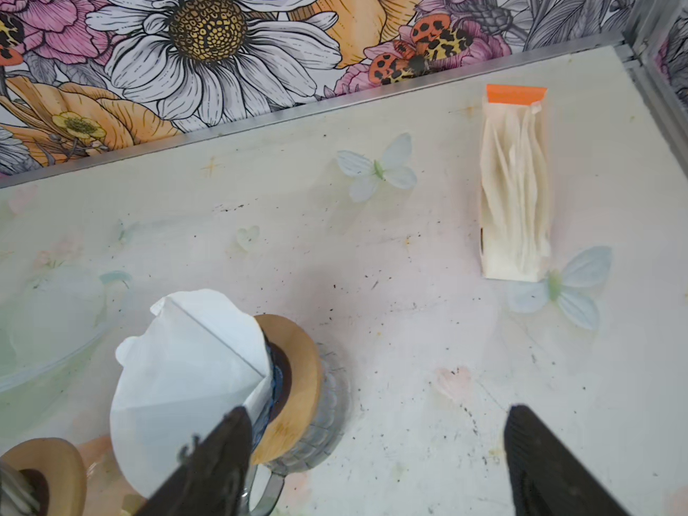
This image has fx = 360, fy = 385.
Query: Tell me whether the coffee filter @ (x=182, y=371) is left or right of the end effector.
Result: Left, no doubt.
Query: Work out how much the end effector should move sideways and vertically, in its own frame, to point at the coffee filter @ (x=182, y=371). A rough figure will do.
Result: It's 5 inches left and 3 inches down.
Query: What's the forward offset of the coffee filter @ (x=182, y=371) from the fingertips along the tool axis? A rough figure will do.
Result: It's 4 inches.
